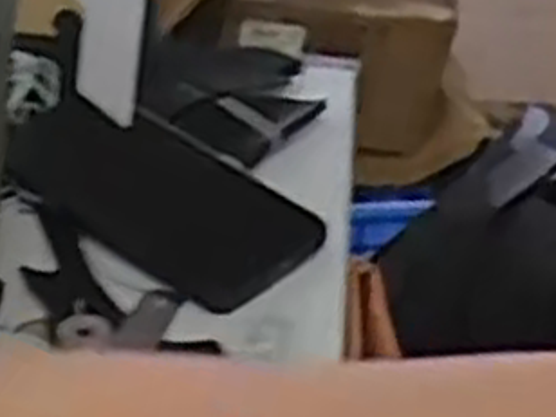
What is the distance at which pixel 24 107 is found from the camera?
70.8 cm

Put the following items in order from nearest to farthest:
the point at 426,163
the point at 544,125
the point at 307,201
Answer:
the point at 307,201
the point at 544,125
the point at 426,163

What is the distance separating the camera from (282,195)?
655 millimetres

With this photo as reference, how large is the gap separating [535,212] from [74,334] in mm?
299

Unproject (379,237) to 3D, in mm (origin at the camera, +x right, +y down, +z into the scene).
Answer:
(72, 21, 979)

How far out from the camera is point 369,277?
624mm

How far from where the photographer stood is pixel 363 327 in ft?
1.997

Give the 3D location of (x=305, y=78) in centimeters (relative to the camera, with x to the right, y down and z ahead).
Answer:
(1.5, -7.1, 74.9)

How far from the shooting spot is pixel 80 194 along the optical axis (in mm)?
632

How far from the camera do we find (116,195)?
2.075 ft

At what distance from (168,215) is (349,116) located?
136 mm

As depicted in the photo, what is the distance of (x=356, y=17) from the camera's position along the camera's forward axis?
1.758 metres

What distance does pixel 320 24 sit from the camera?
1.757 meters

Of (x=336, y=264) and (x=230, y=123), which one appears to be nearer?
(x=336, y=264)

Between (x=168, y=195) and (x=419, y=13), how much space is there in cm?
114.8

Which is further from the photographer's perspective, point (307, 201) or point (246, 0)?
point (246, 0)

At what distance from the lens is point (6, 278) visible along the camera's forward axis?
611 millimetres

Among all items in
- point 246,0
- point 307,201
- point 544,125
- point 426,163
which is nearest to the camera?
point 307,201

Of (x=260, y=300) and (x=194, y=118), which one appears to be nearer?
(x=260, y=300)

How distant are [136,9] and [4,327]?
208 mm

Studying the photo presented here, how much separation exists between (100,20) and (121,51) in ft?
0.045

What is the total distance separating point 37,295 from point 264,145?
0.498 ft

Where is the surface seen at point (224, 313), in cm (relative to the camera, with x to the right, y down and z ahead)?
(-2.3, 4.6, 59.6)
